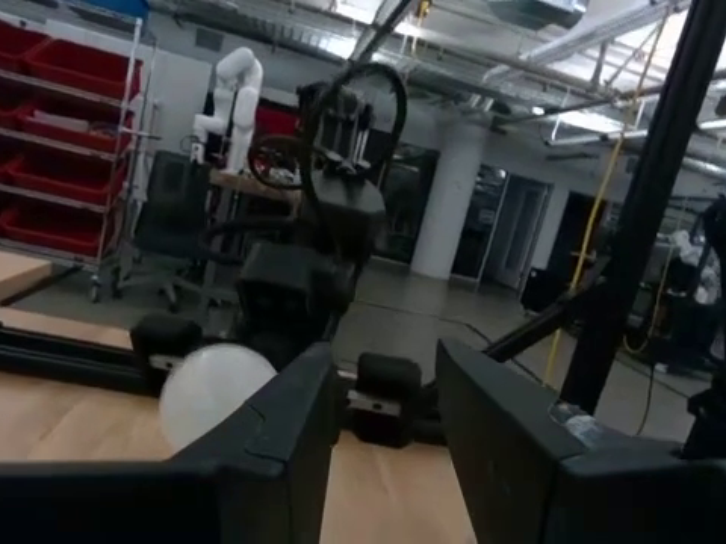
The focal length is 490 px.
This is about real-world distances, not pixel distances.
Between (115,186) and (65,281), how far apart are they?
2.429ft

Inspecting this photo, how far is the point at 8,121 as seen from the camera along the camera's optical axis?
9.653 feet

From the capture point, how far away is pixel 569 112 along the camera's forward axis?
5486 millimetres

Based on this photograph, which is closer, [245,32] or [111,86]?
[111,86]

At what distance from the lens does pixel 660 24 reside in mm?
3569

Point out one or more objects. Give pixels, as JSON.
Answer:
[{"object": "bulb", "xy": [217, 396]}]

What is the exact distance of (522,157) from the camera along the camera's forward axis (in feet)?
18.821

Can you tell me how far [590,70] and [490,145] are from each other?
4.425ft

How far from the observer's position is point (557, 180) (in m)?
5.764

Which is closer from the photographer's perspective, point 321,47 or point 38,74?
point 38,74

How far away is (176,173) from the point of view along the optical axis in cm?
326.2

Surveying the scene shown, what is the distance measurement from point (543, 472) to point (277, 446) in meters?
0.034

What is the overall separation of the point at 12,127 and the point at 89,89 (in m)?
0.518

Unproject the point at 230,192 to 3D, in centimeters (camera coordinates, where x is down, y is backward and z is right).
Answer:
(-46.4, -284.5, -77.7)

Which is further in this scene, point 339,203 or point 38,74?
point 38,74

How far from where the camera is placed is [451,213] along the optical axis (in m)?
5.817

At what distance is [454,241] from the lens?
584.9 centimetres

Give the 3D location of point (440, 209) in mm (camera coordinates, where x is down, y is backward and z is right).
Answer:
(-737, -5815, 909)
